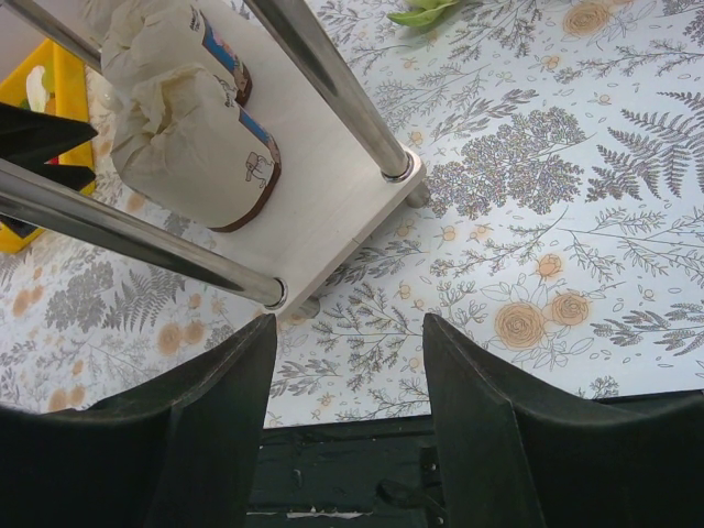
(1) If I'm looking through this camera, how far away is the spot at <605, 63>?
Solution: Approx. 38.9 cm
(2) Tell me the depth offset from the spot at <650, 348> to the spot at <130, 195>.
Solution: Approx. 33.6 cm
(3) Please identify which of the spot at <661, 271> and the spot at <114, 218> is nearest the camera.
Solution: The spot at <114, 218>
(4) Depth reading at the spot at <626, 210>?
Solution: Approx. 34.8 cm
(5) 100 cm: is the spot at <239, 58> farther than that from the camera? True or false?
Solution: False
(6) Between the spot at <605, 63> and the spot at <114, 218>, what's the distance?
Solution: Approx. 42.4 cm
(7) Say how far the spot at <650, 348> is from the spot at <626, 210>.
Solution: Approx. 11.1 cm
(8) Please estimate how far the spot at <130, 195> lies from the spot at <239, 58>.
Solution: Approx. 29.5 cm
